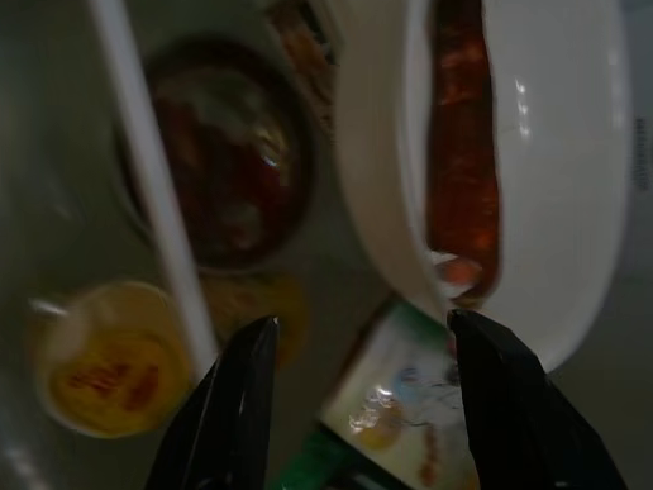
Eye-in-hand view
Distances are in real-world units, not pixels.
distance from the point at (484, 351) to the point at (568, 408) is roughly 18mm
Comparing the point at (568, 408) and the point at (542, 236), the smaller distance from the camera belongs to the point at (568, 408).
The z-distance from the camera to the point at (477, 256) is 179mm.
From where the picture was taken, the point at (546, 58) is about 226mm away.
